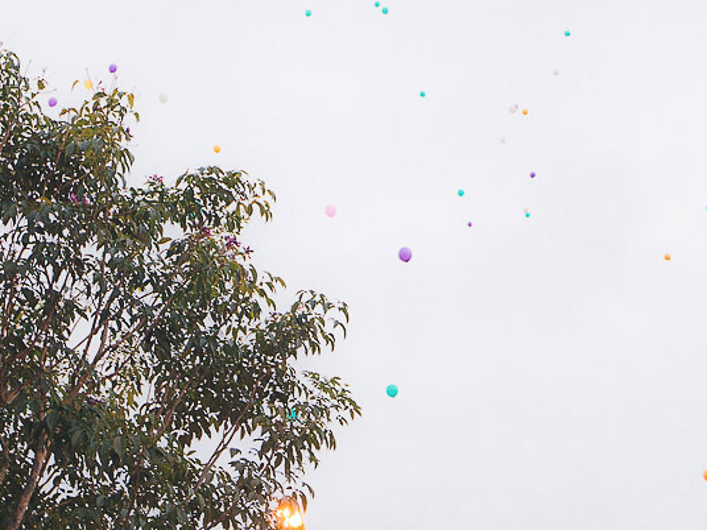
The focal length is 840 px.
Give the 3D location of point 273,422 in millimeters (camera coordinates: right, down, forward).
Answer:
(-663, 1289, 7098)

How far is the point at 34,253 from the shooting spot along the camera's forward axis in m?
6.42

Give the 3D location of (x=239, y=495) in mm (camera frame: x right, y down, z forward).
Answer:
(-908, 1810, 6858)

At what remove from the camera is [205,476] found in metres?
7.01

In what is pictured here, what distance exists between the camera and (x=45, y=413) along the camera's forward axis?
584 cm

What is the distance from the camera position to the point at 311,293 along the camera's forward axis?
24.2ft

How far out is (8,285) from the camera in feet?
21.2

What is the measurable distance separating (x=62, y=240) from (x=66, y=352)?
0.88 meters

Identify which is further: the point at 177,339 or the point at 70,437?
the point at 177,339

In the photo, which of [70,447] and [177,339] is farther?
[177,339]

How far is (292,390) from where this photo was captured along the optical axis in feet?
23.9

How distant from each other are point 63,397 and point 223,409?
1.35 m

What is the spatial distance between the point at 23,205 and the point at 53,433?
172 cm

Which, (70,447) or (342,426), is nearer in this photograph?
(70,447)

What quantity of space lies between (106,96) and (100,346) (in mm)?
2081

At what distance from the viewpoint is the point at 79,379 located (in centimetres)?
659

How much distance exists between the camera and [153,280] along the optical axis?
21.6ft

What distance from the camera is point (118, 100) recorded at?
23.1 ft

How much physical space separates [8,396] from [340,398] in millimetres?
2649

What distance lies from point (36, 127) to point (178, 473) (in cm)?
298

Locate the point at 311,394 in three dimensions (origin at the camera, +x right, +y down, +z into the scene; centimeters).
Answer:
(-36, 109, 729)
